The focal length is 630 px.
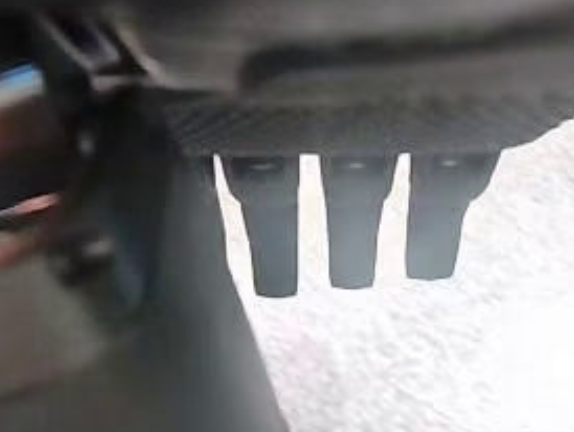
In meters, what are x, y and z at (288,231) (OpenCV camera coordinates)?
(0.001, 0.004, 0.136)

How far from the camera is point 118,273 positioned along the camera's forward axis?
6.1cm

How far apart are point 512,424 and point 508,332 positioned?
0.237ft

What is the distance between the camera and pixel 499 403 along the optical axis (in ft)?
1.480

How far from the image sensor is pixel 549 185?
0.542 metres

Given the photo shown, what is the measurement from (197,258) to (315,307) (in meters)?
0.430

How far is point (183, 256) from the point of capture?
0.067 meters

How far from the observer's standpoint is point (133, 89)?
6.4cm

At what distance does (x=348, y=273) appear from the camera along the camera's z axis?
0.479 ft

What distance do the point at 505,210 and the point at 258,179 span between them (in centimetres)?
46.0

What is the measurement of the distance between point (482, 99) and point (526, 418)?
442 mm

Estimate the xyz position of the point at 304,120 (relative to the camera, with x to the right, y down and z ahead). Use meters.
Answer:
(0.002, -0.010, 0.071)

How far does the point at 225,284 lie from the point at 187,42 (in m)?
0.028

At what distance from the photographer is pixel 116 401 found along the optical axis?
6.3cm

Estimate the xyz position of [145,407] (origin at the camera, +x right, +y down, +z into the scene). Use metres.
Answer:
(-0.015, 0.020, 0.065)

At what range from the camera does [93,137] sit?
2.43 inches

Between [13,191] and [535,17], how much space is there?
47 mm

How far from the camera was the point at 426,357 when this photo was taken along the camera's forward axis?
0.470m
